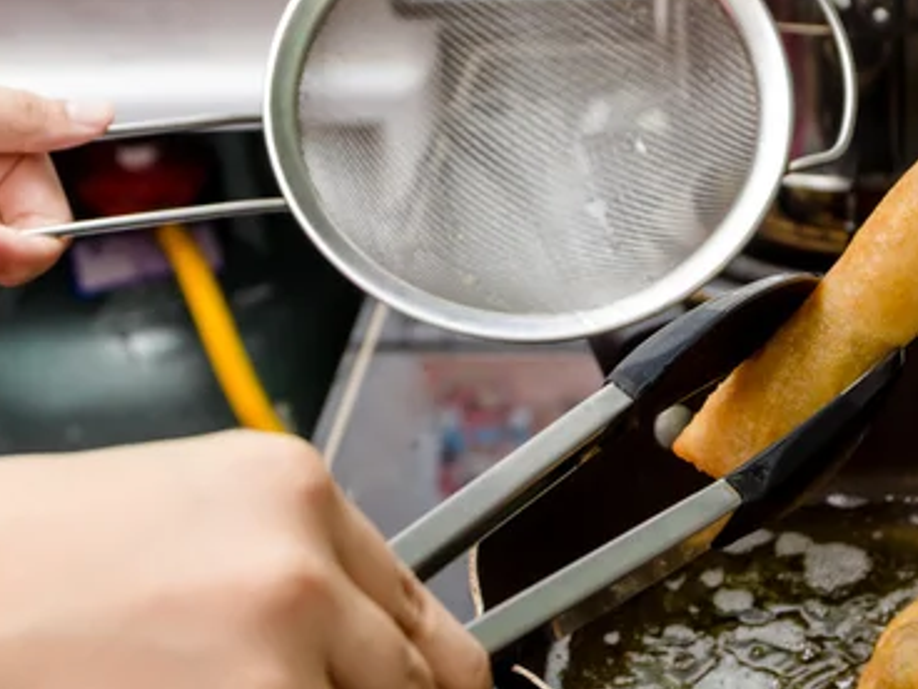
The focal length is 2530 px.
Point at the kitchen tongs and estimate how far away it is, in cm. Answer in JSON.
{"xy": [692, 515], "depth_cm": 64.3}
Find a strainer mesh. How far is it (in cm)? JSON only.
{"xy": [530, 113], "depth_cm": 88.0}
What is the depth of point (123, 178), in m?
1.092
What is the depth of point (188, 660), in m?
0.539
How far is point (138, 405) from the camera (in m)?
1.082
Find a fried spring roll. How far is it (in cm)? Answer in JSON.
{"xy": [851, 315], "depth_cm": 74.0}
